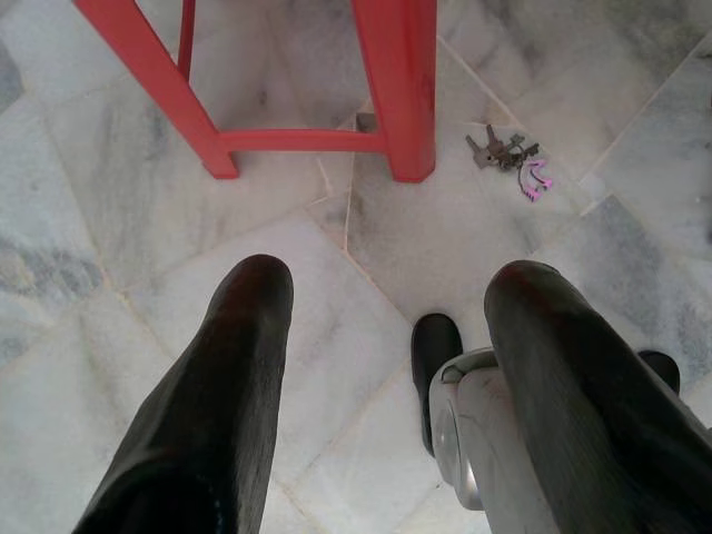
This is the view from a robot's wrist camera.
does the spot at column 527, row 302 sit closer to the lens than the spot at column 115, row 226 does Yes.
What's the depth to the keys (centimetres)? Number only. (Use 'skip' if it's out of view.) 64.1
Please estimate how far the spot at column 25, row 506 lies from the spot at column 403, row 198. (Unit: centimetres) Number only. 70.6
